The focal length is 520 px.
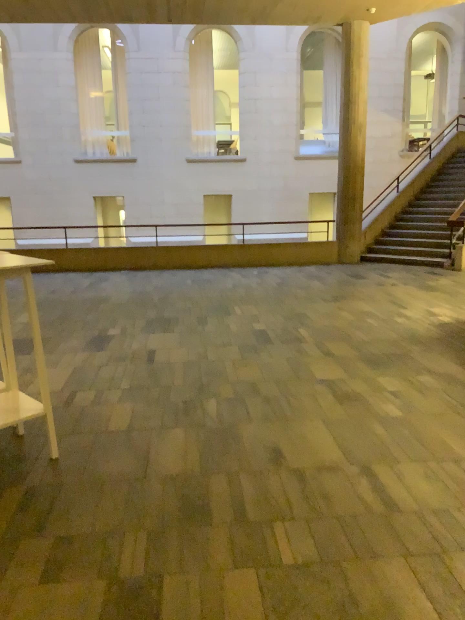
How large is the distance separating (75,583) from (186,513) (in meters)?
0.62

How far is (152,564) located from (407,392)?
2481 millimetres

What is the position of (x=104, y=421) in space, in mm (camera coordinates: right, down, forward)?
(-869, 807, 3535)

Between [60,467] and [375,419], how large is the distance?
2037 mm

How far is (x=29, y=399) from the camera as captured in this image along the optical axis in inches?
125

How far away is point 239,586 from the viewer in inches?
81.1

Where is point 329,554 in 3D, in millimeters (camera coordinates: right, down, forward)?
(420, 1080, 2225)

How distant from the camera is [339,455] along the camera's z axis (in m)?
3.05

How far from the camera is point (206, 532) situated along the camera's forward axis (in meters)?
2.38

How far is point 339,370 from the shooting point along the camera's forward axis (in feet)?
14.5

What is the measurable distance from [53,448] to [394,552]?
1933 mm

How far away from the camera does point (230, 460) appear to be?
9.92 ft

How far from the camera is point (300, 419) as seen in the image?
139 inches

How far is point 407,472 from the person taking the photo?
2863mm

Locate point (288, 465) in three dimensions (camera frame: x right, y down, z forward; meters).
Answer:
(0.32, 0.92, 2.96)

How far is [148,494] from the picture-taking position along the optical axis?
2.69 m

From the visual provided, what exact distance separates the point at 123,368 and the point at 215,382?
34.9 inches
